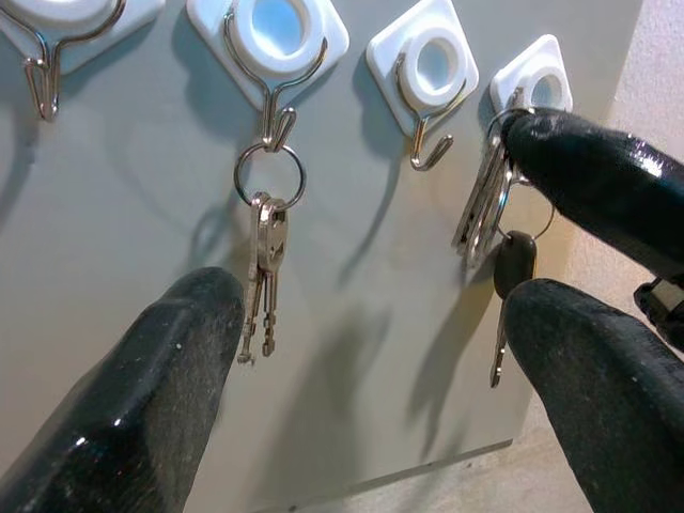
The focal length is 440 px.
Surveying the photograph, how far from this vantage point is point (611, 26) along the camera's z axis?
0.20 metres

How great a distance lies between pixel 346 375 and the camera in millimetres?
200

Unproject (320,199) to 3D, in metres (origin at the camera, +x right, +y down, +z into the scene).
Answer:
(-0.011, -0.021, 0.167)

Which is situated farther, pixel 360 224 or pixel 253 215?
pixel 360 224

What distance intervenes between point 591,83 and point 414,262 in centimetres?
12.2

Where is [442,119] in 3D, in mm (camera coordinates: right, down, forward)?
(38, -56, 180)

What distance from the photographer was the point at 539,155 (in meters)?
0.14

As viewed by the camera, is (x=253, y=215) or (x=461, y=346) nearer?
(x=253, y=215)

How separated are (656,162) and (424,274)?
10.0 cm

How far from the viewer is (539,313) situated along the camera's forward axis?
8.9cm

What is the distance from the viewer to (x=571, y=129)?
132mm

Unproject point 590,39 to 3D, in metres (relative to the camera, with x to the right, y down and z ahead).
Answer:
(0.110, -0.099, 0.201)

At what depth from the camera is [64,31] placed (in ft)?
0.37

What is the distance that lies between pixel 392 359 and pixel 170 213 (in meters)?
0.12

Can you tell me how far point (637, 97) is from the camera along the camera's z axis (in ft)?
0.78

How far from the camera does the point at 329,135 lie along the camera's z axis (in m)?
0.16

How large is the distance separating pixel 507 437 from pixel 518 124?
0.692 ft

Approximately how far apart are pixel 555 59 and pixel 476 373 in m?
0.16

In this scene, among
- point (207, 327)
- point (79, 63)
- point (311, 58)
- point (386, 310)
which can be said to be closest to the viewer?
point (207, 327)

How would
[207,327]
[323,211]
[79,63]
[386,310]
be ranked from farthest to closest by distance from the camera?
[386,310]
[323,211]
[79,63]
[207,327]

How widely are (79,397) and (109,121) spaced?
99 millimetres

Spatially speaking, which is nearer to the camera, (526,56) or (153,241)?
(153,241)

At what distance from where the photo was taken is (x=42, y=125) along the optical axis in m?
0.12
